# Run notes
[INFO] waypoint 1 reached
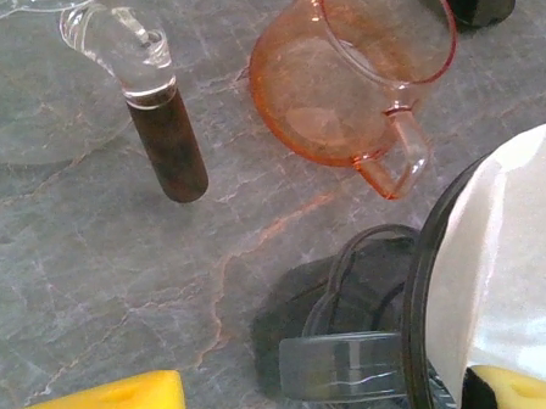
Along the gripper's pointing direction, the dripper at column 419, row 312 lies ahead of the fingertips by 1cm.
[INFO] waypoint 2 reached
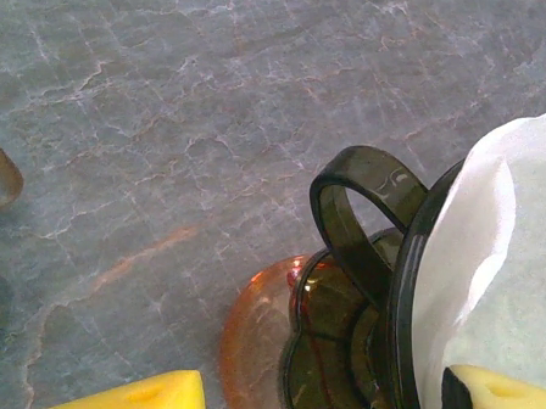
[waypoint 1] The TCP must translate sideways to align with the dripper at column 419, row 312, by 2cm to the right.
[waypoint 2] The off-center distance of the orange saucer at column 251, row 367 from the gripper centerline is 3cm to the left.
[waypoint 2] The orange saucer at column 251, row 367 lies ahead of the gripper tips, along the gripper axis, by 11cm.
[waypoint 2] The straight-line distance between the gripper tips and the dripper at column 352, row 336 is 8cm.
